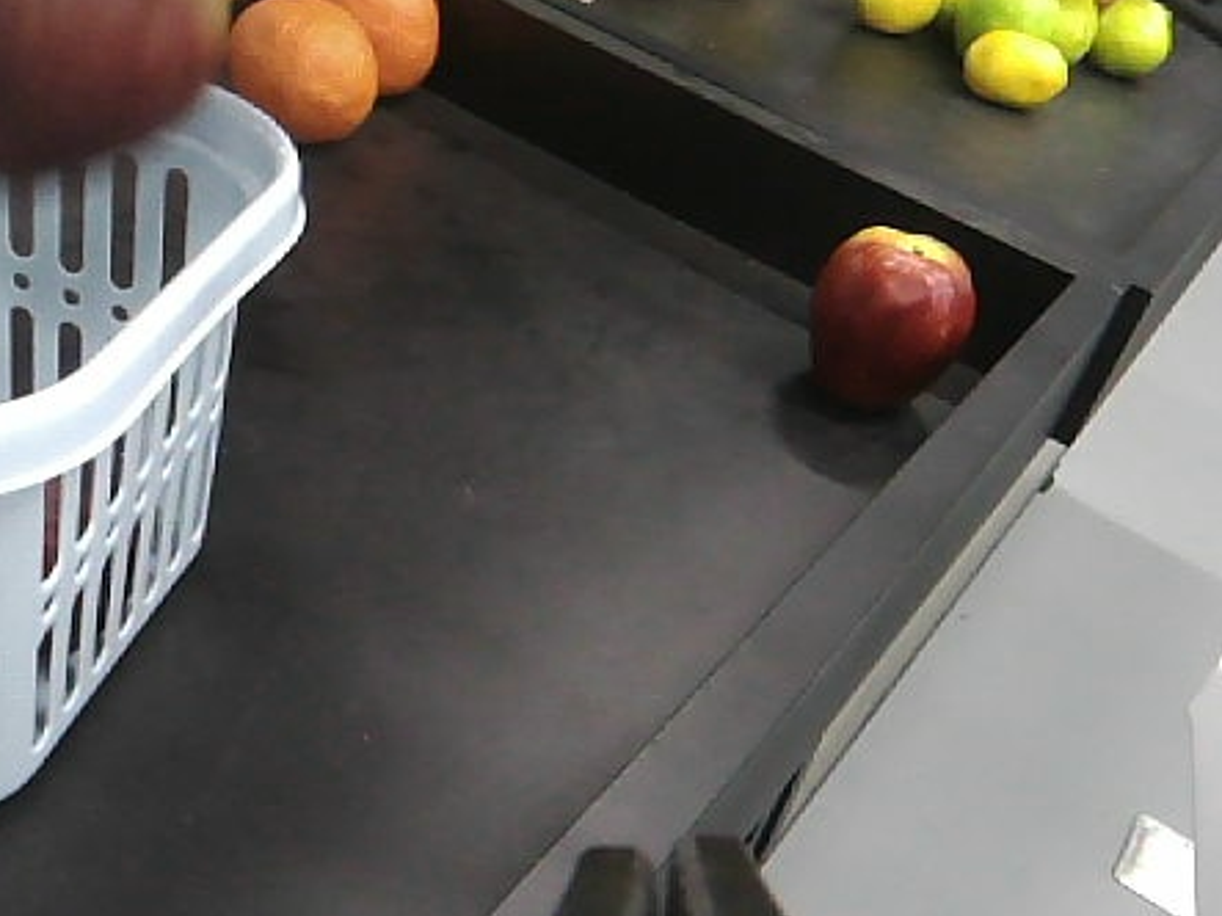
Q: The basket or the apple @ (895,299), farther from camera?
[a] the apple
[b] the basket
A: [a] the apple
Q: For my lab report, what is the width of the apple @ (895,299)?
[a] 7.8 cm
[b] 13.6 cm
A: [a] 7.8 cm
